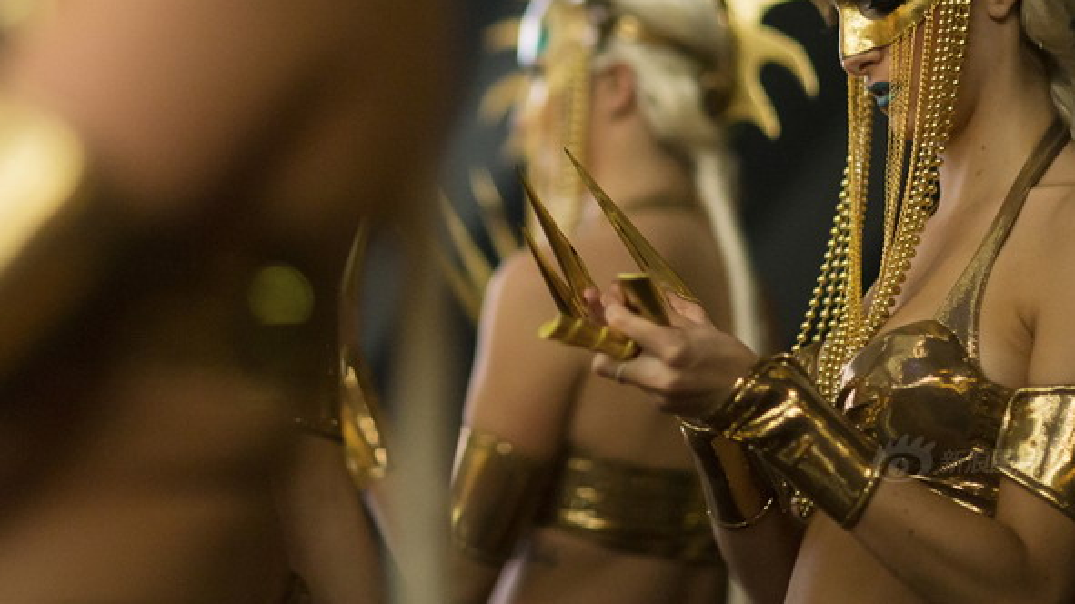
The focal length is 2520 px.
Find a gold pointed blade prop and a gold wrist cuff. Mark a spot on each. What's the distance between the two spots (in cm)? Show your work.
Gold pointed blade prop: pixel (570, 290), depth ≈ 154.7 cm
Gold wrist cuff: pixel (804, 437), depth ≈ 170.4 cm
Gap in the image plane ≈ 19.8 cm
Depth gap = 170.4 − 154.7 = 15.7 cm
Total distance = √(gap in the image plane² + depth gap²) = √(19.8² + 15.7²) = 25.3 cm
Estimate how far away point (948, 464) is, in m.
1.753
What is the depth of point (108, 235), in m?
0.954
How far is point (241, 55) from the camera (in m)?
0.957
